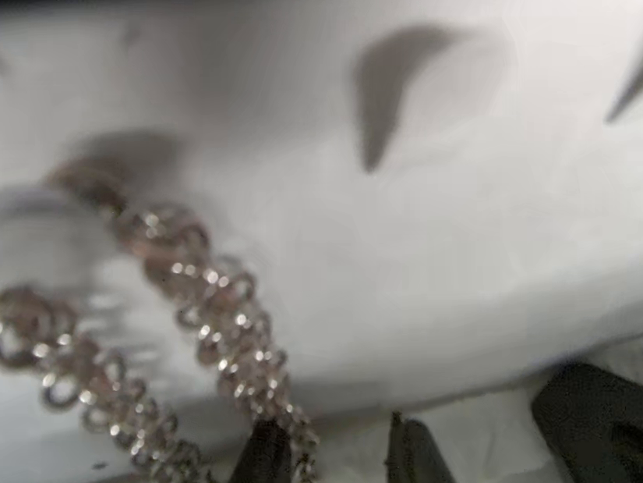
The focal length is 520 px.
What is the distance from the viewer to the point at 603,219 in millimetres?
70

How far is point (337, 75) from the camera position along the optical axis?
0.137 feet

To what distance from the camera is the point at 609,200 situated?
66 mm

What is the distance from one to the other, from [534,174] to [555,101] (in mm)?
11

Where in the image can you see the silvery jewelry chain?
(219, 307)

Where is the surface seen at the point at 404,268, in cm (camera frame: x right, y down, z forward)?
(1.1, 0.3, 6.9)

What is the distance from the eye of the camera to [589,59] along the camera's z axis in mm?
45

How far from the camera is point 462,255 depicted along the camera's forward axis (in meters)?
0.069

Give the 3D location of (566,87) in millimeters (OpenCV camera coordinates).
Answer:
(23, -14, 47)

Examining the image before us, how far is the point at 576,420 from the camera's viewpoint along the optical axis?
0.118 meters

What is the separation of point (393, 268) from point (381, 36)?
1.37 inches

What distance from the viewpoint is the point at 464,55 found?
42 mm

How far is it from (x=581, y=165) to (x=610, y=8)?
0.021 m

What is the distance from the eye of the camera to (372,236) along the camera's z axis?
2.42 inches
